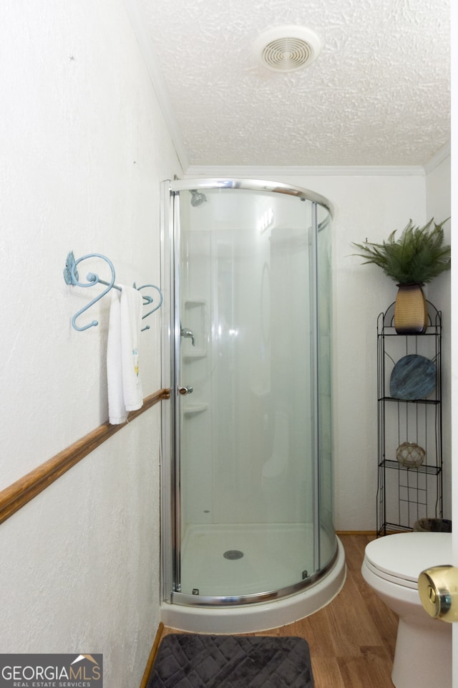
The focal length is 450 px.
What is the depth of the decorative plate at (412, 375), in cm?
286.3
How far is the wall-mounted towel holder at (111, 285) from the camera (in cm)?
100.5
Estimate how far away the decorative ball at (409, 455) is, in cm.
288.3
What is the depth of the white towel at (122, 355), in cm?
121.7
